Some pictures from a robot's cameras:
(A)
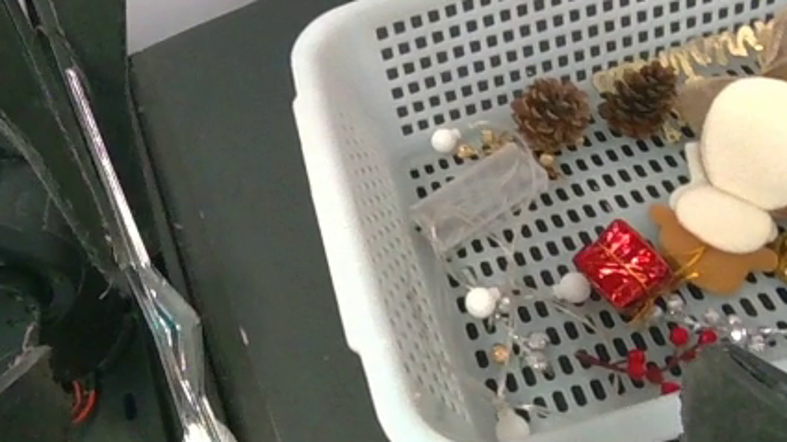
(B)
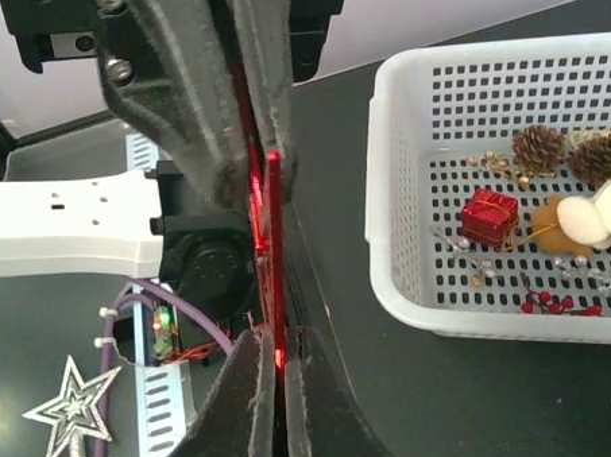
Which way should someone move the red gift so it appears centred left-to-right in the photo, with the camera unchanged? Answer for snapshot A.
Left

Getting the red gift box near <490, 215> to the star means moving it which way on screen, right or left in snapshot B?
Left

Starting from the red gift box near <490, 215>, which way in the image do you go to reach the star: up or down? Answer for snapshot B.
Down

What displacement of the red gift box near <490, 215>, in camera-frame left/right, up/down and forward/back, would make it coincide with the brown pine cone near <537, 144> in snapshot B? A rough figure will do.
Right by 6 centimetres / up by 6 centimetres / forward by 4 centimetres

